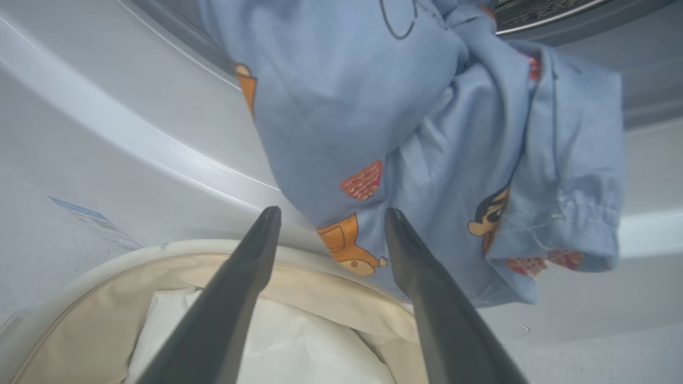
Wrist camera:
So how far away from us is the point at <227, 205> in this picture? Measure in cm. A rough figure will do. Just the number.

19

